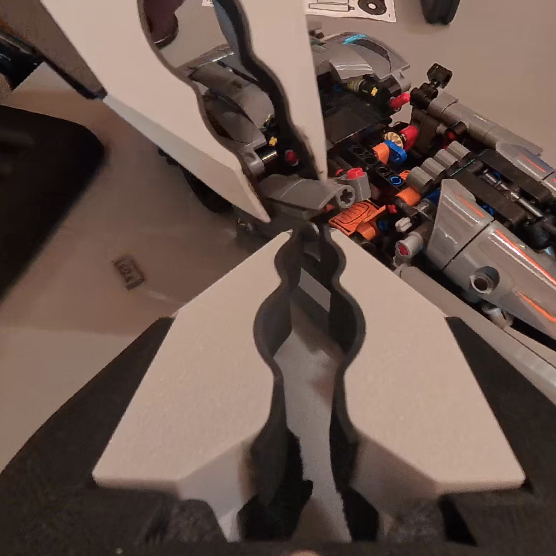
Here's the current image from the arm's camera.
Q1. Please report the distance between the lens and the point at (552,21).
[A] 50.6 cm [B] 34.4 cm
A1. [B] 34.4 cm

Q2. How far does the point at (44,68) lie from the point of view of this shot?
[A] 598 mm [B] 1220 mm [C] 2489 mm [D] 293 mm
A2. [D] 293 mm

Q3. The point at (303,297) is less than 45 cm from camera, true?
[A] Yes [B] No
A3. [A] Yes

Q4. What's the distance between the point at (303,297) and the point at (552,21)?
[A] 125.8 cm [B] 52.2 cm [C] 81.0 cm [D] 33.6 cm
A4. [D] 33.6 cm

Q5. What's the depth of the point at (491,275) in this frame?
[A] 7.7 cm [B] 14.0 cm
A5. [B] 14.0 cm

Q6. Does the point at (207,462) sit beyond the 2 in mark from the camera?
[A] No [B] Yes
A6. [B] Yes

